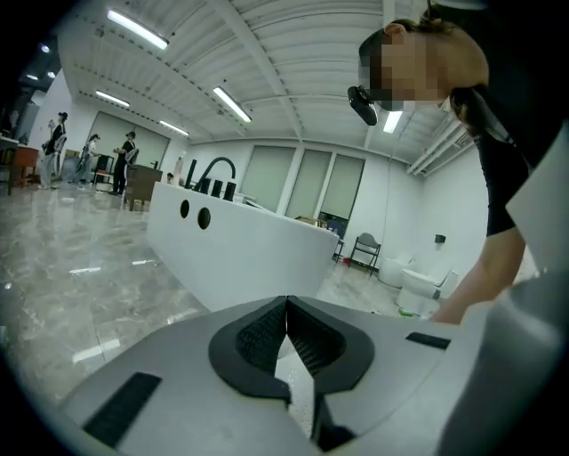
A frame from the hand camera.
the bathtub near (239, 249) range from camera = 51 centimeters
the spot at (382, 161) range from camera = 269 centimeters
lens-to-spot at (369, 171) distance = 281 centimeters
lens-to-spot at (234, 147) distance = 422 centimeters
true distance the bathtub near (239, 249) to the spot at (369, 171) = 356 centimeters
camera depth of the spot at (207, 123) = 352 centimeters
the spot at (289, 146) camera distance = 357 centimeters
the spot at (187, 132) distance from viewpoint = 380 centimeters
